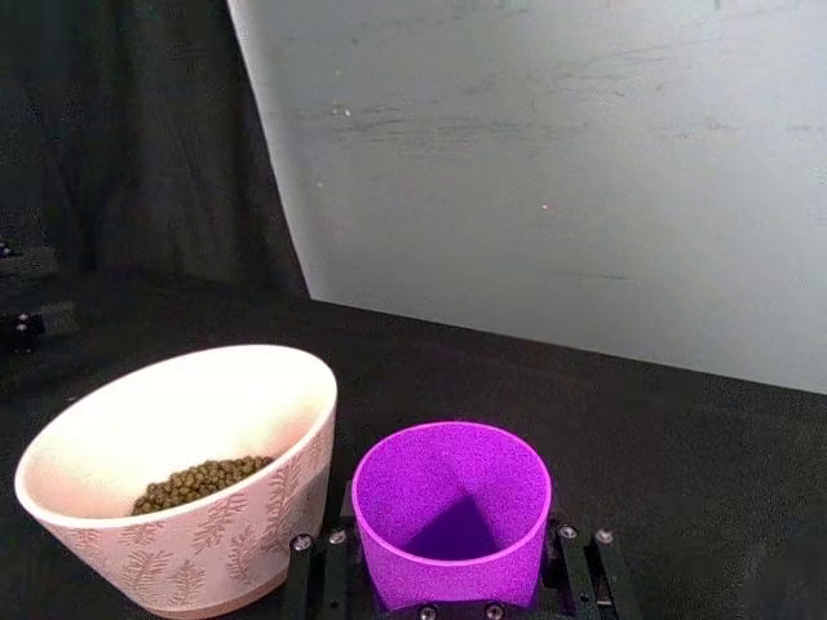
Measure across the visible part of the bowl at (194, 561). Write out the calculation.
Physical size: about 13.2 cm
Edges: (104, 576), (290, 349)
Apparent size = sqrt((290 - 104)^2 + (576 - 349)^2) = 293 px
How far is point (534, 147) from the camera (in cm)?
66.2
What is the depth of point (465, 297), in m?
0.815
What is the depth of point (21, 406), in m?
0.422
